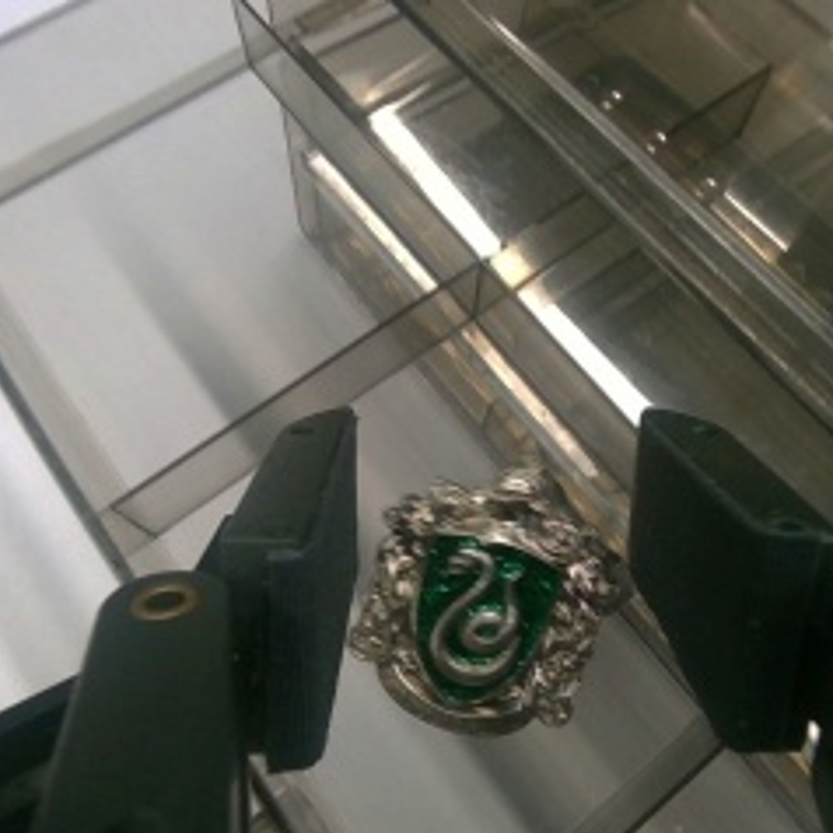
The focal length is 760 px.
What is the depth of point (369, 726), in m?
0.172
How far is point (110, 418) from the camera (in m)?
0.198
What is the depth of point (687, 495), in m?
0.082
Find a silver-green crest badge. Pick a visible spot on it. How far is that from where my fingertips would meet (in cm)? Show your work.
Where the fingertips would meet: pixel (475, 464), depth ≈ 11.2 cm
Silver-green crest badge: pixel (502, 579), depth ≈ 9.1 cm
Ahead = object depth - fingertip depth = 9.1 - 11.2 = -2.1 cm
Right of the fingertips ≈ 0.2 cm
Down from the fingertips ≈ 1.3 cm
Distance = sqrt(ahead^2 + right^2 + down^2) = sqrt((-2.1)^2 + 0.2^2 + 1.3^2) = 2.5 cm
